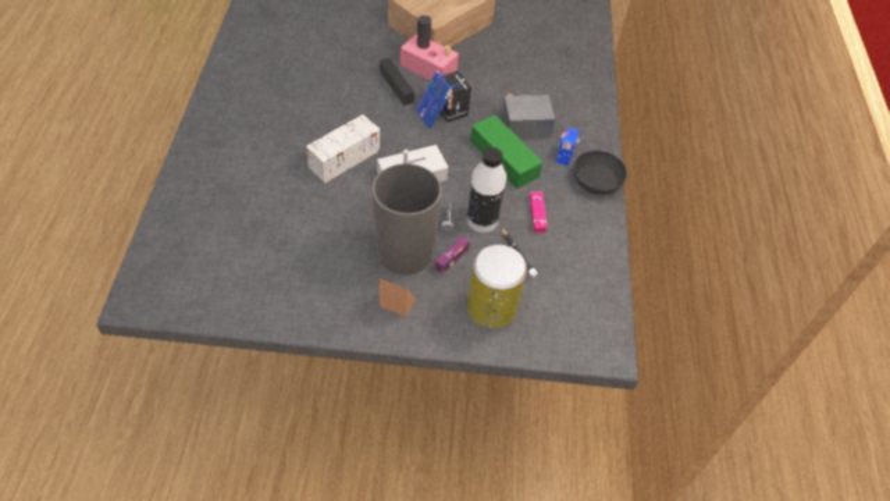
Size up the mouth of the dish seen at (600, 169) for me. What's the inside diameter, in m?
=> 0.087
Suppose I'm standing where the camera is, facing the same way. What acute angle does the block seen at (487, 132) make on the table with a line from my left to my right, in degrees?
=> 55
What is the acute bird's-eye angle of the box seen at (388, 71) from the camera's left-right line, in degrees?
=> 62
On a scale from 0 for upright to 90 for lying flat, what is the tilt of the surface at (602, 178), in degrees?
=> 90
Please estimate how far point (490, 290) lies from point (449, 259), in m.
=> 0.138
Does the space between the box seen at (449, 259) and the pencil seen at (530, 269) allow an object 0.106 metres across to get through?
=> No.
